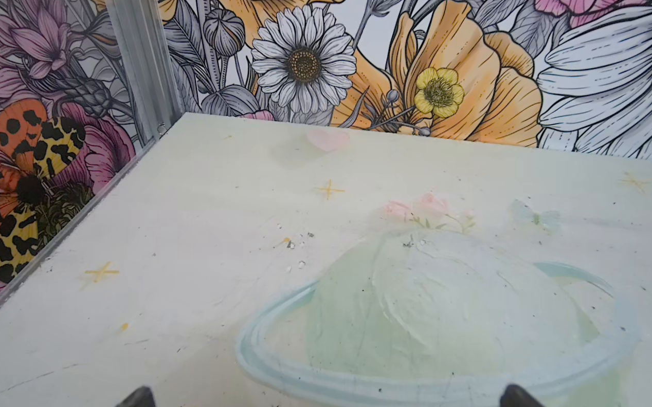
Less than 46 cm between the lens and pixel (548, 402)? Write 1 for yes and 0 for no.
1
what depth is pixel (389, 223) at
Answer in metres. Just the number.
0.308
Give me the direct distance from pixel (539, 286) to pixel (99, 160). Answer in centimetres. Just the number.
45.1
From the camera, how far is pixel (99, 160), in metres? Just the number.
0.394
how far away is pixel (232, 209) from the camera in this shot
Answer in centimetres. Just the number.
31.7
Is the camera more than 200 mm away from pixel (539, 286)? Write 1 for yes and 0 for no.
1
